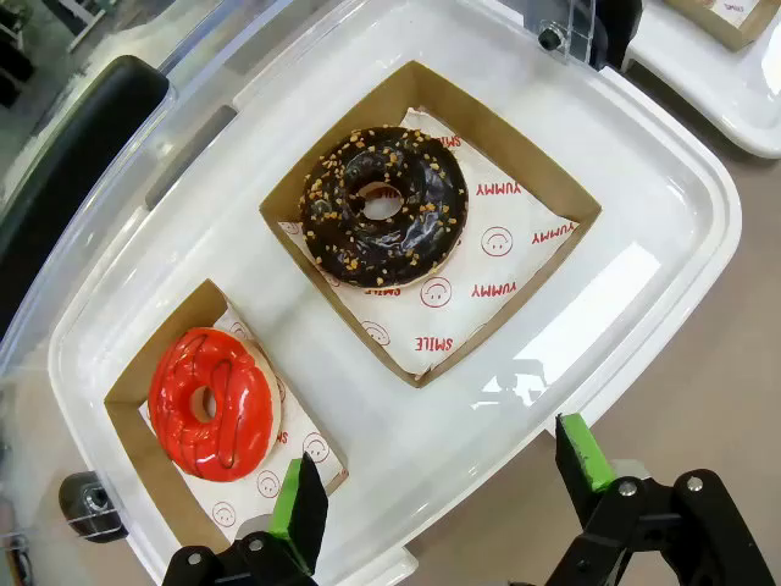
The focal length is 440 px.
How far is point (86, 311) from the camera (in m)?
0.300
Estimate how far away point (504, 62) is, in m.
0.243
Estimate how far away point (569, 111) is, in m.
0.231
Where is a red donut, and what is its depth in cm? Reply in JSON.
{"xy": [217, 451], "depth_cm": 22.9}
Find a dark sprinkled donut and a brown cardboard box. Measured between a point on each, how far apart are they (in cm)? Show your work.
Dark sprinkled donut: at (392, 250), depth ≈ 22.0 cm
Brown cardboard box: at (413, 86), depth ≈ 24.6 cm
Offset across the image ≈ 10.5 cm
Depth offset = 24.6 − 22.0 = 2.6 cm
Distance = √(offset across the image² + depth offset²) = √(10.5² + 2.6²) = 10.8 cm
